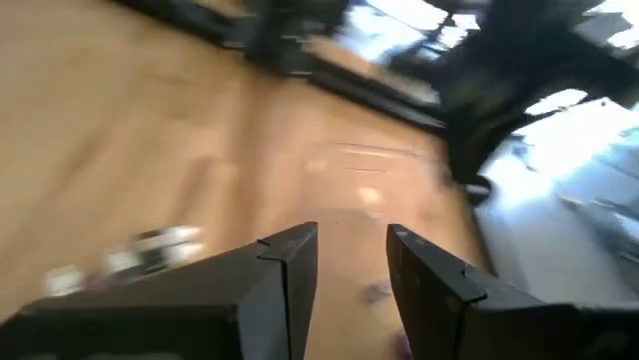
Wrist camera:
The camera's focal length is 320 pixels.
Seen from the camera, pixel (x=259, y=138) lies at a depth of 0.42 meters.
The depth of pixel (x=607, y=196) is 2.91 meters.
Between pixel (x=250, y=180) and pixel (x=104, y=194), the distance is 0.14 meters.
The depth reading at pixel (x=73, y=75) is 0.36 meters.
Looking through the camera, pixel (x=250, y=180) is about 0.38 meters away.
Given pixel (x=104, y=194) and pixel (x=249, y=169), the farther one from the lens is pixel (x=249, y=169).
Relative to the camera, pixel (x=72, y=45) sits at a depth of 0.38 meters.
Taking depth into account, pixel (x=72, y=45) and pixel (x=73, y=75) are 0.05 meters apart.
